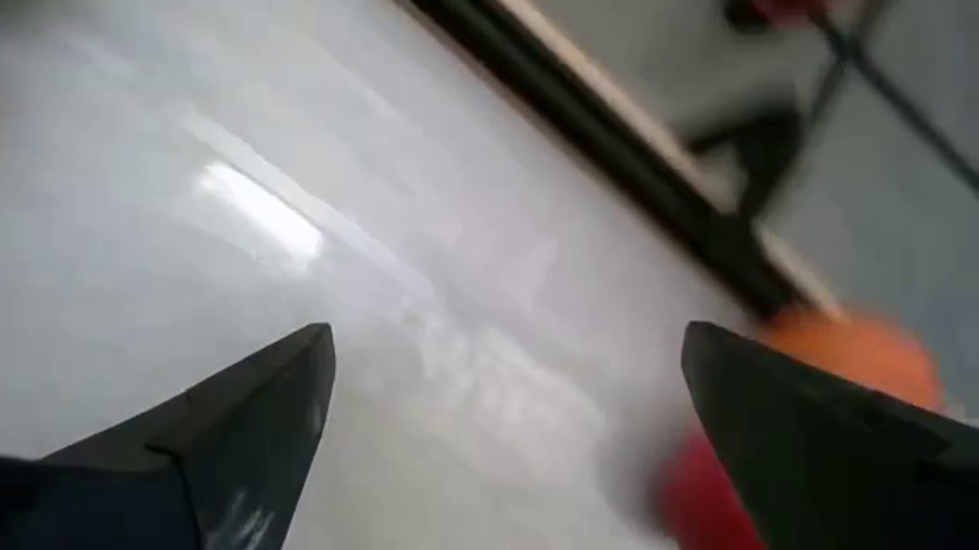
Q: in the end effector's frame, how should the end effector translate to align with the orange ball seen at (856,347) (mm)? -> right 178 millimetres, down 72 millimetres
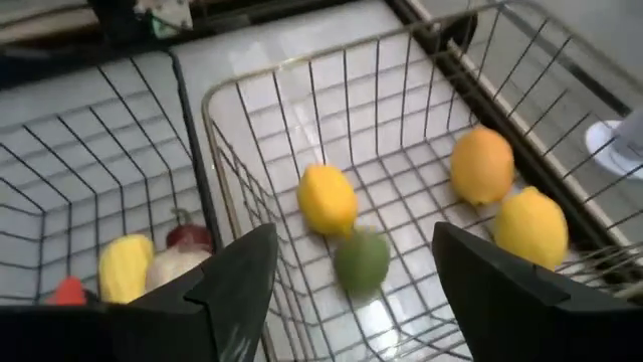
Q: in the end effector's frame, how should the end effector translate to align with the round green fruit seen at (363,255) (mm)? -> right 20 millimetres, down 86 millimetres
